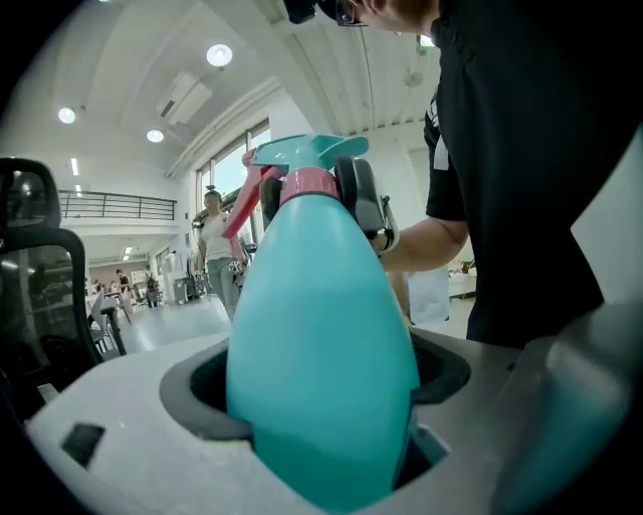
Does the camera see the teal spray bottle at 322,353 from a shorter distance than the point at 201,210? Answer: Yes.
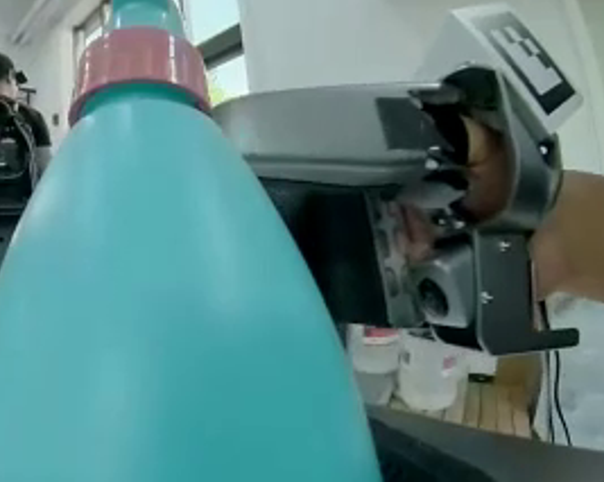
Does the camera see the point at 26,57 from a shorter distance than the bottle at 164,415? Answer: No.
